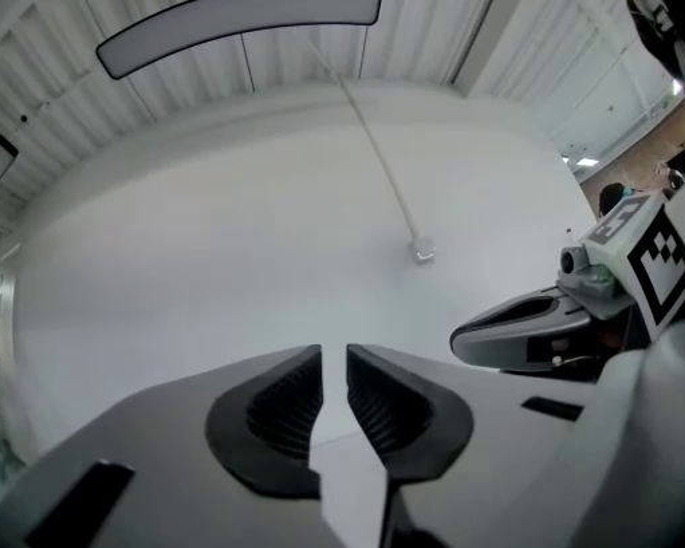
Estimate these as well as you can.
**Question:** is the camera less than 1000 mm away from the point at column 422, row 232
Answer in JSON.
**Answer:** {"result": true}

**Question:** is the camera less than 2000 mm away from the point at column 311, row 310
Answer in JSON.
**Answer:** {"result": true}

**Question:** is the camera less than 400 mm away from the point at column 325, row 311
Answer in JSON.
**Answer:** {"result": false}

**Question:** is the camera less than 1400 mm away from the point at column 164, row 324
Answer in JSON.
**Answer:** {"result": true}

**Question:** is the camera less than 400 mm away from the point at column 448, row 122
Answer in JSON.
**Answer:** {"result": false}

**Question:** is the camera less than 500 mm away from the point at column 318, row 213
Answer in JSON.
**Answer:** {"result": false}

